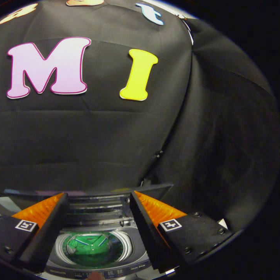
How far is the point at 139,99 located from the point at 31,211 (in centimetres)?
64.5

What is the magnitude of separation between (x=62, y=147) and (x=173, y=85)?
0.73 meters

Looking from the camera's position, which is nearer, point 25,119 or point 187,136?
point 25,119

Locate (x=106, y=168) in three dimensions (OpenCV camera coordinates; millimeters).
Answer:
(-207, 217, 788)

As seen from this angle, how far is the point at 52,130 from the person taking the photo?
0.48 meters

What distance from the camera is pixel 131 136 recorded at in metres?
0.73

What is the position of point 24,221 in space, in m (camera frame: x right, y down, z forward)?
(-0.072, 0.067, 0.042)

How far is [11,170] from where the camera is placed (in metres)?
0.43

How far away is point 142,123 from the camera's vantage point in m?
0.71

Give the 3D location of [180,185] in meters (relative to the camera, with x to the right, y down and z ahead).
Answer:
(0.305, 0.351, 0.811)

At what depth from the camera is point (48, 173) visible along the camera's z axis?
1.914 feet

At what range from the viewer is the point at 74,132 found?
543mm

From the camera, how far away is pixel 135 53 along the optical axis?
1.540 feet

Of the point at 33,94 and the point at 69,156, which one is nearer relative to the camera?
the point at 33,94

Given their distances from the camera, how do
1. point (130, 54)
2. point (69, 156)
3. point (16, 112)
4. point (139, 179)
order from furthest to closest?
point (139, 179) → point (69, 156) → point (130, 54) → point (16, 112)

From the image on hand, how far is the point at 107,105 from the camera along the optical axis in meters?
0.56

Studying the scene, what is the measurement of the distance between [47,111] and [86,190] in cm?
71.9

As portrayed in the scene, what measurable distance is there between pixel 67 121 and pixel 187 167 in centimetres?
75.7

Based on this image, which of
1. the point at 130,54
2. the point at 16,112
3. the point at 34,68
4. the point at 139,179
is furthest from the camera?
the point at 139,179

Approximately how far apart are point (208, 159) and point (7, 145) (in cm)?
110.6

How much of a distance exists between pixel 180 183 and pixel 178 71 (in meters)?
0.81

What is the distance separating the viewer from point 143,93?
610mm
